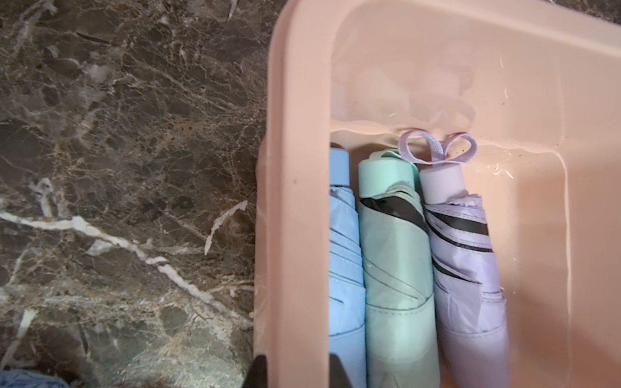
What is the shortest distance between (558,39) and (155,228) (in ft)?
0.687

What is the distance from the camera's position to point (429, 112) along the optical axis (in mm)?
179

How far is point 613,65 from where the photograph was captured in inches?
5.03

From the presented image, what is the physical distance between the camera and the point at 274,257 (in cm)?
7.5

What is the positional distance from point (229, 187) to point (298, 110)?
0.470 ft

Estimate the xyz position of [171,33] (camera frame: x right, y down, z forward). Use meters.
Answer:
(-0.090, -0.097, 0.197)

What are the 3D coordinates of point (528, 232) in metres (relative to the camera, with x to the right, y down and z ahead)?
(0.192, 0.032, 0.284)

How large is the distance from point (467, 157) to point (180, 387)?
235 mm

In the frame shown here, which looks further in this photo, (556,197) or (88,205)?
(556,197)

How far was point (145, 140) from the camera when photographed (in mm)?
189

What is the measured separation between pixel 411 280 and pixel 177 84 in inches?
7.36

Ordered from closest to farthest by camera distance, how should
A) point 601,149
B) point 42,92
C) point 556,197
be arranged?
point 42,92
point 601,149
point 556,197

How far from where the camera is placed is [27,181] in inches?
6.56

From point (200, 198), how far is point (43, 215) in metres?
0.085

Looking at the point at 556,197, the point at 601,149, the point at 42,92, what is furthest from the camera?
the point at 556,197

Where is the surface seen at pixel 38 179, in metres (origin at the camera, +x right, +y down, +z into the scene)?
(-0.154, -0.008, 0.168)

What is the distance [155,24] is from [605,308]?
14.30 inches

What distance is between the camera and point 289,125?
0.242ft

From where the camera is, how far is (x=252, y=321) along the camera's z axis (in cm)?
20.9

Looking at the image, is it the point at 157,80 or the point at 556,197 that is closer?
the point at 157,80

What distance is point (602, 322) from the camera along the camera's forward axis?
0.776ft

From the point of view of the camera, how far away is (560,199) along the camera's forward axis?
0.265 meters
